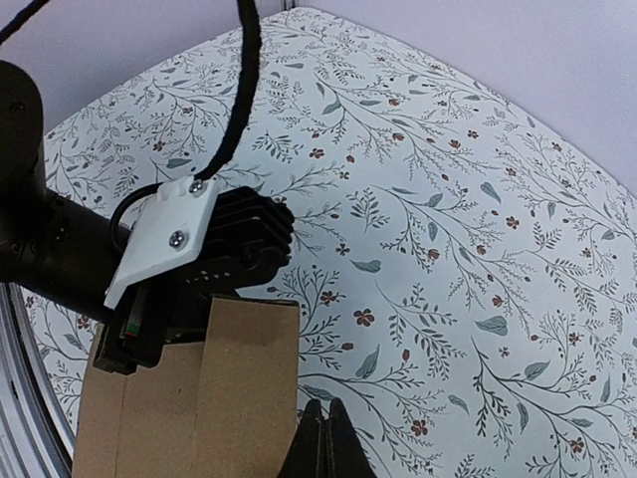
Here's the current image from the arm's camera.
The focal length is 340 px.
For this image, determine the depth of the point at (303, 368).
0.260 m
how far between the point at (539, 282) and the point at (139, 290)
0.346 m
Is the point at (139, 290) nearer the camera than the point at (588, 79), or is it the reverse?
the point at (139, 290)
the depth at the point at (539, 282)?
0.296 m
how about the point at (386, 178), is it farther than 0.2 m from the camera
yep
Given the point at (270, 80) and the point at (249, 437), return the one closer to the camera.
the point at (249, 437)
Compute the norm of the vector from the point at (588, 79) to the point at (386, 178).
0.342 m
